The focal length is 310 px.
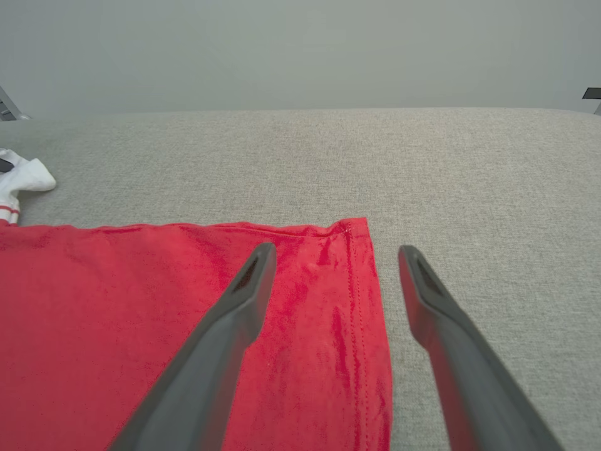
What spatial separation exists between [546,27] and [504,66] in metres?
0.072

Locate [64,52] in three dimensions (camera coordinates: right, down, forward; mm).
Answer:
(-441, -322, 585)

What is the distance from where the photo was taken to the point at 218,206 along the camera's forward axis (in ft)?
0.782

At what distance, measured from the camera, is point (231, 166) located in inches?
10.73

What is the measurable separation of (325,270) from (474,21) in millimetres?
479

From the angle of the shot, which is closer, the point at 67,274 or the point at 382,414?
the point at 382,414

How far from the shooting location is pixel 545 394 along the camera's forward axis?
0.438ft

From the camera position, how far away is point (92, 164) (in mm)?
298

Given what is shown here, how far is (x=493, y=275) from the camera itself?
176 millimetres

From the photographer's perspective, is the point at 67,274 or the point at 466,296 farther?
the point at 67,274

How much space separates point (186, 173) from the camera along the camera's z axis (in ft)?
0.889

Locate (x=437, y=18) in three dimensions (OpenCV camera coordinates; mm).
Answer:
(205, -310, 434)

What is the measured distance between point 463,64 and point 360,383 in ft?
1.739

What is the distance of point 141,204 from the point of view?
24.8 centimetres

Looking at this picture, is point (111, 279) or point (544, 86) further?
point (544, 86)

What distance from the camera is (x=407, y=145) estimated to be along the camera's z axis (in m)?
0.278

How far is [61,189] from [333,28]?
1.402 feet

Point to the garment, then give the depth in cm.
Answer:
(81, 325), 18.3 cm
